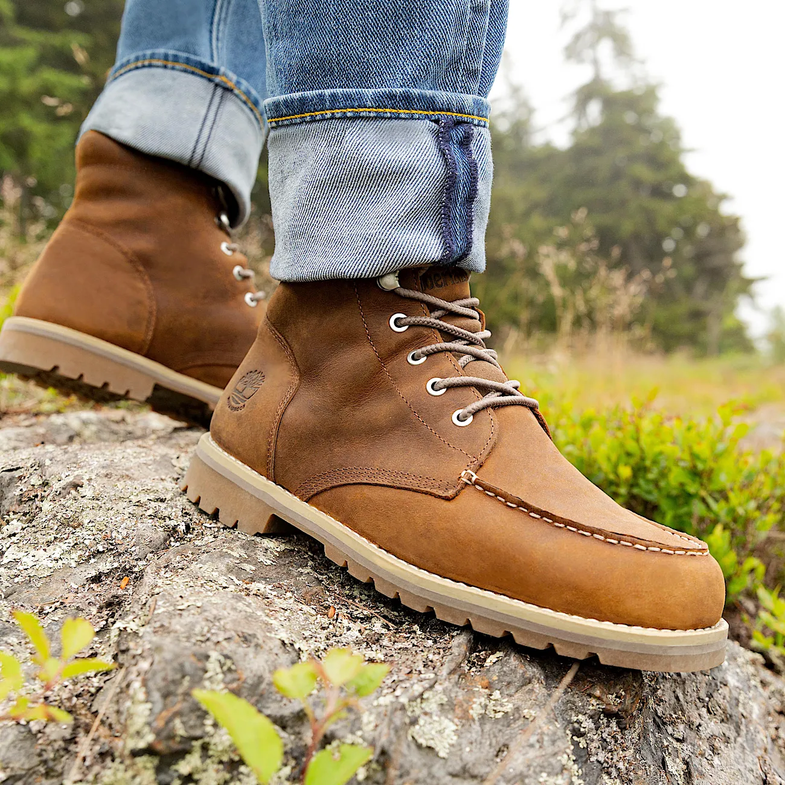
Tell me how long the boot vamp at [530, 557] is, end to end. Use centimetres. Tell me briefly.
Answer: My estimate is 22.1 cm.
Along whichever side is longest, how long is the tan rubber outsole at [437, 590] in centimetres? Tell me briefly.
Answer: Estimated 30.1 cm.
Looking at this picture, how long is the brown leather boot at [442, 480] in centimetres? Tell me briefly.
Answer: Approximately 31.7 cm.
